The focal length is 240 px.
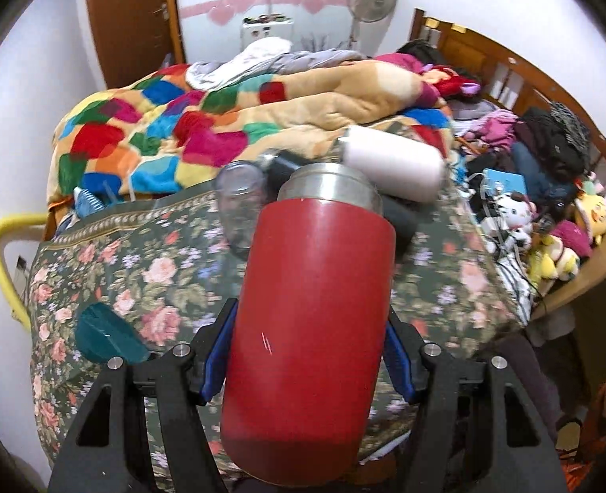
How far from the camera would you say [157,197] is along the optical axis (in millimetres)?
470

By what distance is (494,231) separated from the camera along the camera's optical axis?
0.493 meters

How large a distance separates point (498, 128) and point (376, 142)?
0.879 metres

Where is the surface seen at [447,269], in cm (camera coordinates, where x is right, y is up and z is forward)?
(19.4, -3.2, 28.6)

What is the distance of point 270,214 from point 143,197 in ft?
1.686

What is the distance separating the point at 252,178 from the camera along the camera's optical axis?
23.9 centimetres

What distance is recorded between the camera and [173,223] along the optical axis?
308 millimetres

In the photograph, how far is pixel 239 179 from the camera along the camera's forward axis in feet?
0.778

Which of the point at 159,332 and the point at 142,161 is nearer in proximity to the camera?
the point at 159,332

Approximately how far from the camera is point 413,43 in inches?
37.15

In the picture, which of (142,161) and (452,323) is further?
(142,161)

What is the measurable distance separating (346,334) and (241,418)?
0.048 metres

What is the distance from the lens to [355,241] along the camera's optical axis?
0.079m

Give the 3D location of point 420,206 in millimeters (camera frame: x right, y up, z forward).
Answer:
(175, 60, 333)

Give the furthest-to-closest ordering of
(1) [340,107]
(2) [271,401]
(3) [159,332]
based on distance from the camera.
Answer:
(1) [340,107] → (3) [159,332] → (2) [271,401]

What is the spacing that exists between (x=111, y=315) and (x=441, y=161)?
1.454 ft

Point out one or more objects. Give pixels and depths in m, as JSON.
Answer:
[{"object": "red cup", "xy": [311, 325], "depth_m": 0.071}]

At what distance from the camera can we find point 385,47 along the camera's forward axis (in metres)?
1.373
